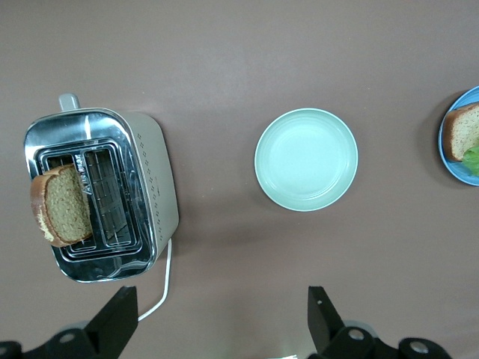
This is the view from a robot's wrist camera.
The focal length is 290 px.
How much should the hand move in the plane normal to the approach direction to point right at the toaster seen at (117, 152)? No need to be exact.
0.16 metres left; 0.08 metres up
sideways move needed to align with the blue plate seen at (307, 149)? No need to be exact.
0.14 metres right
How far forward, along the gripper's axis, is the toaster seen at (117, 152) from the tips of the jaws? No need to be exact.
0.24 metres
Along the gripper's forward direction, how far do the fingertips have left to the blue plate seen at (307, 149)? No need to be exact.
0.41 metres
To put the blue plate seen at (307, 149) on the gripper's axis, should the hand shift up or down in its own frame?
up
